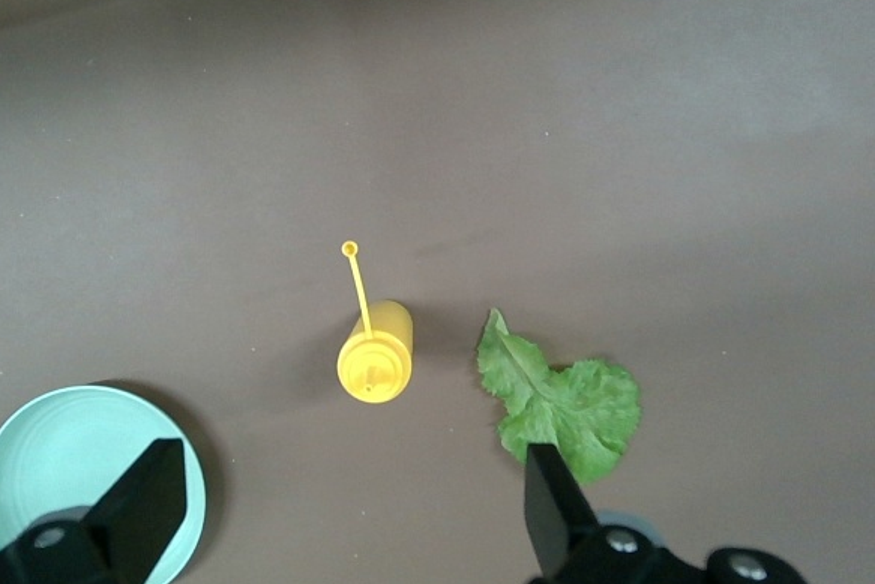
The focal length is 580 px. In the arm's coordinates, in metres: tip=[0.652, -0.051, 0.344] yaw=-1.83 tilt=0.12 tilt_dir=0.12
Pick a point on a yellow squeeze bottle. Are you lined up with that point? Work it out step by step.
Yellow squeeze bottle: pixel (374, 355)
Going straight down, the gripper lands at: (394, 331)
Offset right in the image ≈ -0.011 m
Offset up in the image ≈ -0.010 m
Image right, in the arm's axes = (cos(yaw), sin(yaw)) = (cos(-1.83), sin(-1.83)) = (-0.256, -0.967)
Image up, in the arm's axes = (-sin(yaw), cos(yaw)) = (0.967, -0.256)
Move = offset right * image right + offset up * image up = -0.011 * (-0.256, -0.967) + (-0.010) * (0.967, -0.256) = (-0.007, 0.013) m
Target = tip + move = (0.652, -0.051) + (-0.007, 0.013) = (0.645, -0.038) m
Length of the move = sqrt((-0.007)^2 + 0.013^2) = 0.015 m
Lined up (within 0.02 m)? 0.015 < 0.02, so yes
